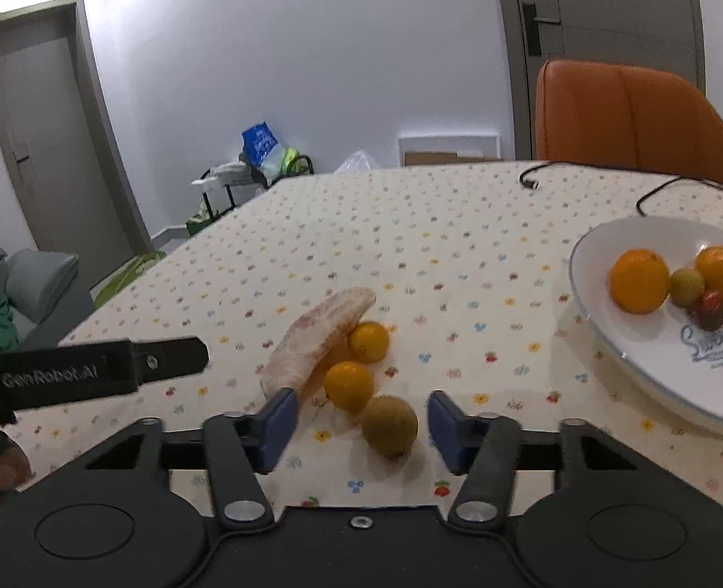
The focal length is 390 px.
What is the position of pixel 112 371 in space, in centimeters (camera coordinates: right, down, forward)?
(-8.7, 2.7, 11.7)

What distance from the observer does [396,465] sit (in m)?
0.162

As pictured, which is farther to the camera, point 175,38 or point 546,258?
point 175,38

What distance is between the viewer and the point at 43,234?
5.943 ft

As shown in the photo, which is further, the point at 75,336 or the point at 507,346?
the point at 75,336

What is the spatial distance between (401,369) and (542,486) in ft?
0.337

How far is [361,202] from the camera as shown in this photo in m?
0.450

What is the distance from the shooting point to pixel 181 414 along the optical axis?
0.210 metres

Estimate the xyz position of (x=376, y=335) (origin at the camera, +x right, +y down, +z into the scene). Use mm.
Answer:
(8, 22, 213)

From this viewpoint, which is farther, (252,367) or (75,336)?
(75,336)

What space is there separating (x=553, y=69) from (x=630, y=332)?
0.515 m

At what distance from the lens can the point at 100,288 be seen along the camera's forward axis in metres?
2.230

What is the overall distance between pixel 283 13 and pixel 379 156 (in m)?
0.861

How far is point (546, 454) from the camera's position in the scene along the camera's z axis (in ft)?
0.268

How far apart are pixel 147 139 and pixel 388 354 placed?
2665mm

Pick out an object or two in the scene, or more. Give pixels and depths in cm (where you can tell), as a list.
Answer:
- white plate [616,334]
- peeled pomelo wedge [322,326]: 22.0 cm
- brown round fruit [389,425]: 16.3 cm
- orange chair [632,117]: 52.5 cm

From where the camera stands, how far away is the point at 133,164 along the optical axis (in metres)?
2.290

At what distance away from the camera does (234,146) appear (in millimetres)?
2018
